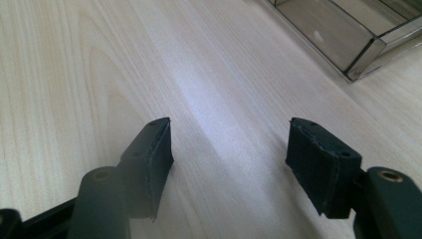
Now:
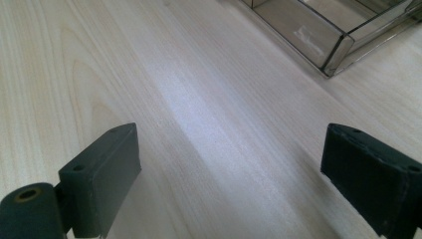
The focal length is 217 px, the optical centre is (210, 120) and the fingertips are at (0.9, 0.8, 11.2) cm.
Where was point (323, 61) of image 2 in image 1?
[348, 64]
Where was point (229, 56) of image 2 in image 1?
[249, 53]
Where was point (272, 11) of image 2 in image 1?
[295, 10]
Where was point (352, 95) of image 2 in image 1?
[375, 101]
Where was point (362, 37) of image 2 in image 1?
[390, 41]
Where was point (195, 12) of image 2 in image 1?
[216, 6]
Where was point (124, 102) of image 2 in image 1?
[141, 93]
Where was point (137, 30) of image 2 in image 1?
[156, 20]
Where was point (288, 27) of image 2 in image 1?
[311, 27]
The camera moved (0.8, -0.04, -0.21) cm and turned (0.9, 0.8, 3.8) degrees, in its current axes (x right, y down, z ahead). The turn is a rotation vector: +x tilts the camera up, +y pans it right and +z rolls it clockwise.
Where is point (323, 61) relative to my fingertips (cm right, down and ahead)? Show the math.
Same point in image 1: (348, 64)
Lens distortion: small
Corrected for the turn = (348, 64) rotated by (-0.9, -0.8, -3.8) degrees = (339, 59)
Shift in x = 339 − 323 = 16 px
Pixels from centre = 339 − 210 = 129 px
Depth = (focal length × move right − pixels from centre × move ahead) ÷ shift = (217 × 0.8 − 129 × (-0.21)) ÷ 16 = (173.6 − (-27.09)) ÷ 16 = 200.69 ÷ 16 = 12.5 cm
Right of the camera = (x − centre x) × depth ÷ focal length = (323 − 210) × 12.5 ÷ 217 = 6.5 cm
Down from the camera = (y − centre y) × depth ÷ focal length = (61 − 120) × 12.5 ÷ 217 = -3.4 cm
Offset = (right, down, depth) − fingertips = (6.5, -3.4, 12.5) − (0.9, 0.8, 11.2) = (5.6, -4.2, 1.3) cm
Between the fingers? no
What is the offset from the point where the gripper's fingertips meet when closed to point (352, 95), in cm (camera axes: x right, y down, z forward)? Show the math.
Same point in image 1: (375, 101)
Lens distortion: small
Corrected for the turn = (375, 101) rotated by (-0.9, -0.8, -3.8) degrees = (369, 94)
Shift in x = 369 − 352 = 17 px
Pixels from centre = 369 − 210 = 159 px
Depth = (focal length × move right − pixels from centre × move ahead) ÷ shift = (217 × 0.8 − 159 × (-0.21)) ÷ 17 = (173.6 − (-33.39)) ÷ 17 = 206.99 ÷ 17 = 12.2 cm
Right of the camera = (x − centre x) × depth ÷ focal length = (352 − 210) × 12.2 ÷ 217 = 8.0 cm
Down from the camera = (y − centre y) × depth ÷ focal length = (95 − 120) × 12.2 ÷ 217 = -1.4 cm
Offset = (right, down, depth) − fingertips = (8.0, -1.4, 12.2) − (0.9, 0.8, 11.2) = (7.1, -2.2, 1.0) cm
Between the fingers? no
